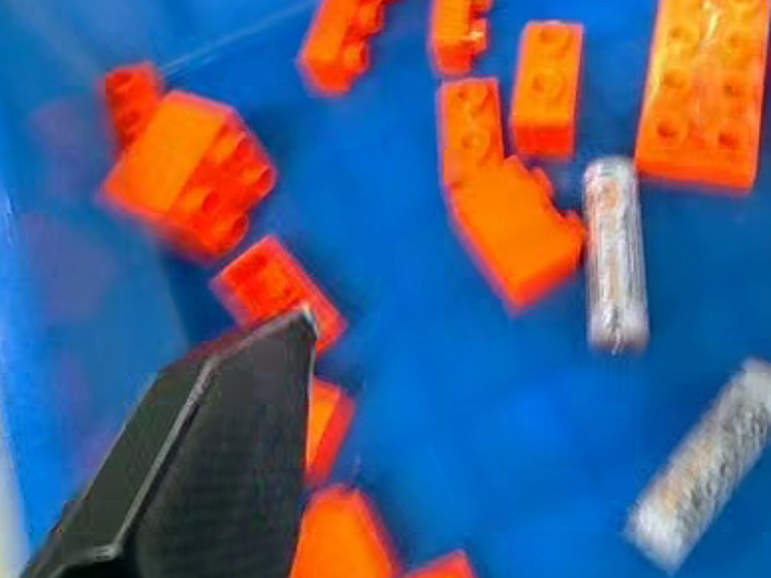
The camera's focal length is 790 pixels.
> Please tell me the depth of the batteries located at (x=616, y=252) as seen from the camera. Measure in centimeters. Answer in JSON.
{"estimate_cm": 19.2}
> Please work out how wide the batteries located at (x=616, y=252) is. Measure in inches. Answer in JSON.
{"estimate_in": 0.5}
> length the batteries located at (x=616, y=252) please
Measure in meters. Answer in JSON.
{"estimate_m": 0.050}
